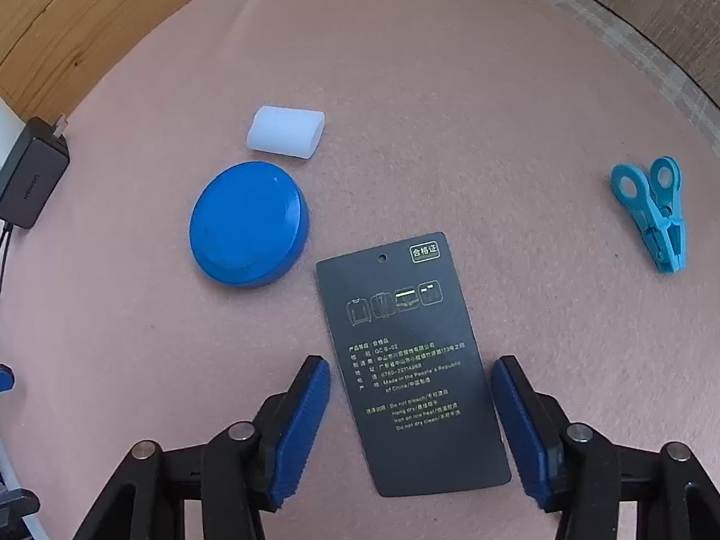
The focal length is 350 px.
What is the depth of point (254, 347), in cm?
12.4
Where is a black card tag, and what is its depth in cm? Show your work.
Pixel: (418, 393)
Edge pixels: (347, 390), (478, 354)
Span in pixels = √((478 − 347)² + (390 − 354)²) = 136 px
Real span ≈ 4.9 cm
Distance from the camera = focal length × real span / span in pixels = 350 × 4.9 / 136 = 12.6 cm
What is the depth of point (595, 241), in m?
0.13
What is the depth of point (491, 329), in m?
0.12
